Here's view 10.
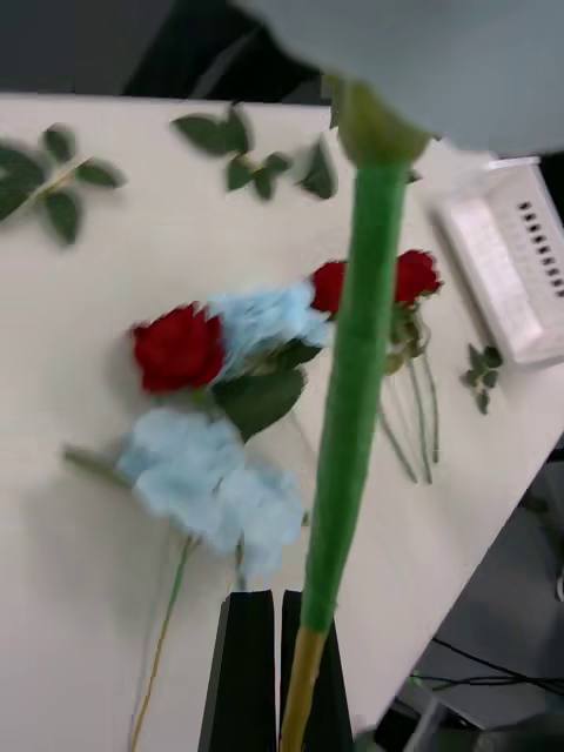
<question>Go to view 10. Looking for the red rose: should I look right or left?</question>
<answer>Left.</answer>
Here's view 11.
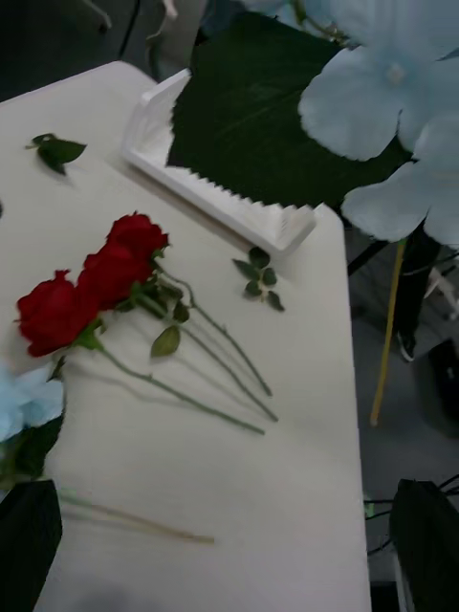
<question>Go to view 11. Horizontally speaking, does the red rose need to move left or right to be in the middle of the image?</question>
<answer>Right.</answer>
